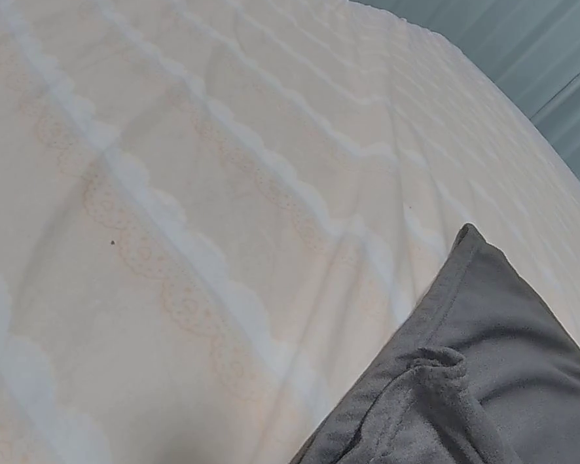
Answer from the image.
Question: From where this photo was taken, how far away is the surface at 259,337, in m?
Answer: Approx. 0.127 m.

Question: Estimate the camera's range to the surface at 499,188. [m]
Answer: Approx. 0.370 m.

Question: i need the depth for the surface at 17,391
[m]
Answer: Approx. 0.082 m.

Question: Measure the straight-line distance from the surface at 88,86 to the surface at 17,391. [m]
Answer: Approx. 0.170 m.

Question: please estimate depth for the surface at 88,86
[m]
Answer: Approx. 0.186 m.

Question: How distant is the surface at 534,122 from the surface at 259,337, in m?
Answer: Approx. 1.588 m.

